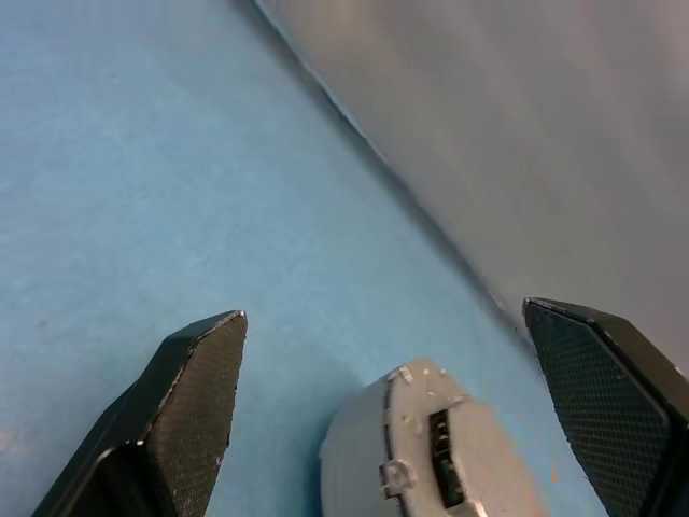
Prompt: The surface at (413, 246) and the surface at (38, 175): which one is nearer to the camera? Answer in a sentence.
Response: The nearer to the camera, of the surface at (413, 246) and the surface at (38, 175), is the surface at (38, 175).

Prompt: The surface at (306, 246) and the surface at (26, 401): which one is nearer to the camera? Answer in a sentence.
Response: The nearer to the camera, of the surface at (306, 246) and the surface at (26, 401), is the surface at (26, 401).

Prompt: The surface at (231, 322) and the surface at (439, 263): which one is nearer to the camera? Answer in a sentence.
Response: The nearer to the camera, of the surface at (231, 322) and the surface at (439, 263), is the surface at (231, 322).

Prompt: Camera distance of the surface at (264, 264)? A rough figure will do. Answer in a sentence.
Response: The surface at (264, 264) appears at a camera distance of 199 mm.

